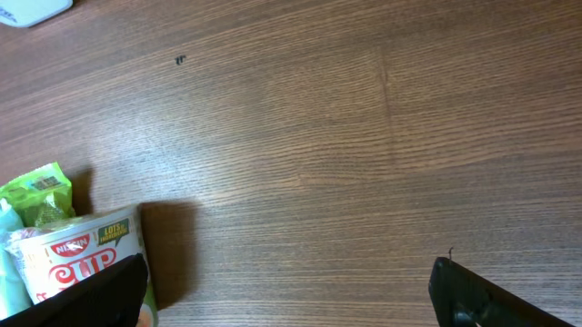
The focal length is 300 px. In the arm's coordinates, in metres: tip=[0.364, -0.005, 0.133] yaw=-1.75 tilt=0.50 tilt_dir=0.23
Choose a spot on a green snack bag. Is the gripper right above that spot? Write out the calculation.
Green snack bag: pixel (37, 193)
Spot straight below the gripper: (327, 211)
Error right in the picture ≈ -0.276 m
Error up in the picture ≈ 0.009 m
Picture right, in the arm's axes = (cos(yaw), sin(yaw)) = (cos(-1.75), sin(-1.75)) = (-0.178, -0.984)
Picture up, in the arm's axes = (-sin(yaw), cos(yaw)) = (0.984, -0.178)
Move = error right · picture right + error up · picture up = -0.276 · (-0.178, -0.984) + 0.009 · (0.984, -0.178) = (0.058, 0.270) m
Goal = tip + move = (0.364, -0.005) + (0.058, 0.270) = (0.422, 0.265) m
Length of the move = √(0.058² + 0.270²) = 0.276 m
Lined up (within 0.02 m)? 0.276 ≥ 0.02, so no
